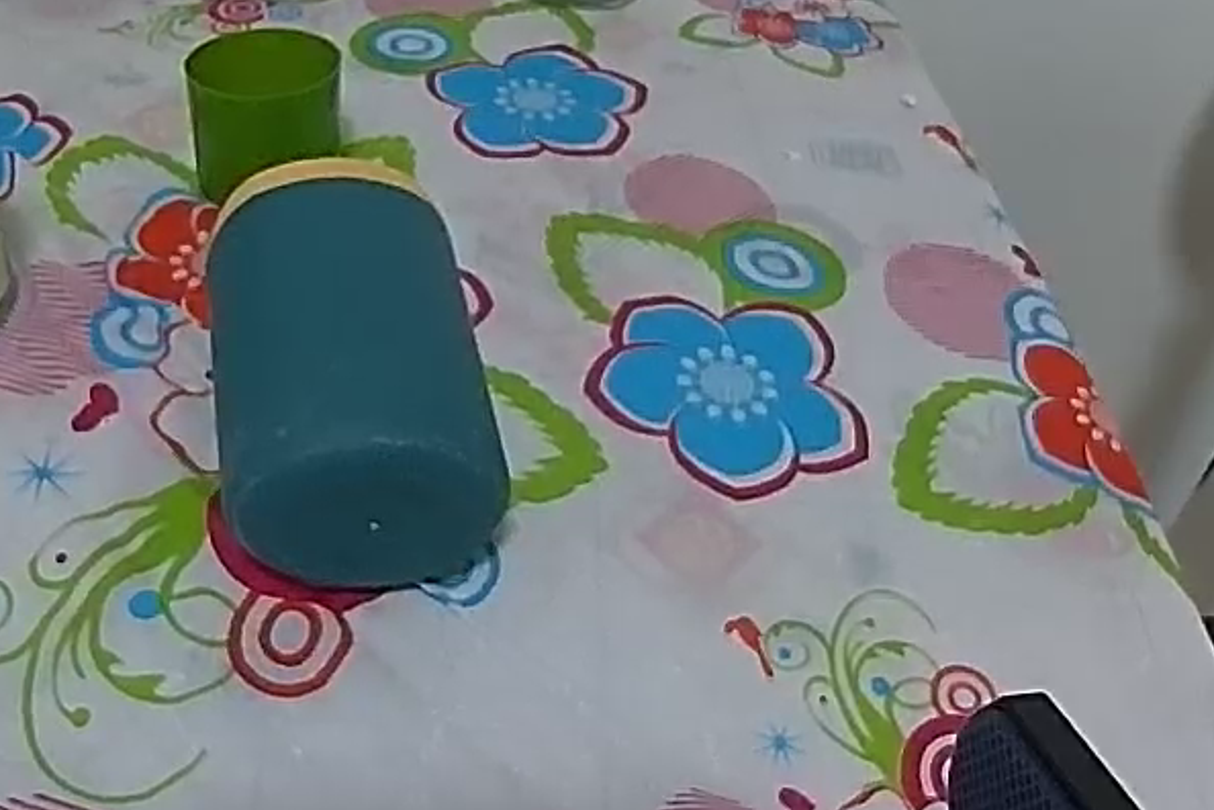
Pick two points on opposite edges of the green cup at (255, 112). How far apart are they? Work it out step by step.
Actual size ~ 4.8 cm
Edges: (192, 120), (338, 103)
Size in the image = sqrt((338 - 192)**2 + (120 - 103)**2) = 147 px
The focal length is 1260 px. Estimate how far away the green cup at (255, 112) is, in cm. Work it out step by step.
Distance from the camera = focal length * actual size / size in the image = 1260 * 4.8 / 147 = 41.1 cm
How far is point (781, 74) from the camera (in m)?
0.51
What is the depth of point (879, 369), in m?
0.36
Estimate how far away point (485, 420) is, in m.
0.28
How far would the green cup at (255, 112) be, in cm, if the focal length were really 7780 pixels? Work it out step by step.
Distance from the camera = focal length * actual size / size in the image = 7780 * 4.8 / 147 = 254.0 cm
